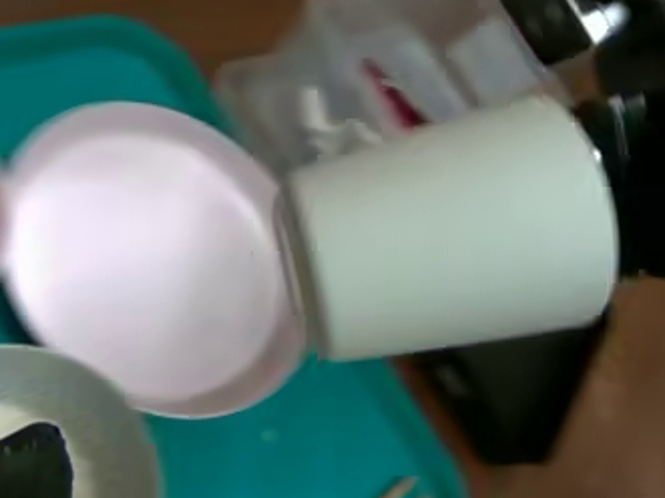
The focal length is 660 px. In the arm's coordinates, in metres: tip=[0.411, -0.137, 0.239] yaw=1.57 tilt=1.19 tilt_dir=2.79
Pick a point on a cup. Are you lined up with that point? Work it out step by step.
Cup: pixel (455, 258)
Going straight down, the gripper lands: below the image
Gap right in the image ≈ 0.053 m
Gap up in the image ≈ 0.071 m
Image right, in the arm's axes = (cos(yaw), sin(yaw)) = (cos(1.57), sin(1.57)) = (0.001, 1.000)
Image up, in the arm's axes = (-sin(yaw), cos(yaw)) = (-1.000, 0.001)
Move = gap right × image right + gap up × image up = 0.053 × (0.001, 1.000) + 0.071 × (-1.000, 0.001) = (-0.071, 0.053) m
New position = tip + move = (0.411, -0.137) + (-0.071, 0.053) = (0.340, -0.084) m
Length of the move = √((-0.071)² + 0.053²) = 0.089 m
Lined up (within 0.02 m)? 0.089 ≥ 0.02, so no
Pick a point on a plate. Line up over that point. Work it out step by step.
Plate: pixel (151, 258)
Going straight down, the gripper lands: below the image
Gap right in the image ≈ 0.041 m
Gap up in the image ≈ 0.168 m
Image right, in the arm's axes = (cos(yaw), sin(yaw)) = (cos(1.57), sin(1.57)) = (0.001, 1.000)
Image up, in the arm's axes = (-sin(yaw), cos(yaw)) = (-1.000, 0.001)
Move = gap right × image right + gap up × image up = 0.041 × (0.001, 1.000) + 0.168 × (-1.000, 0.001) = (-0.168, 0.041) m
New position = tip + move = (0.411, -0.137) + (-0.168, 0.041) = (0.243, -0.096) m
Length of the move = √((-0.168)² + 0.041²) = 0.173 m
Lined up before the move (within 0.02 m)? 0.173 ≥ 0.02, so no
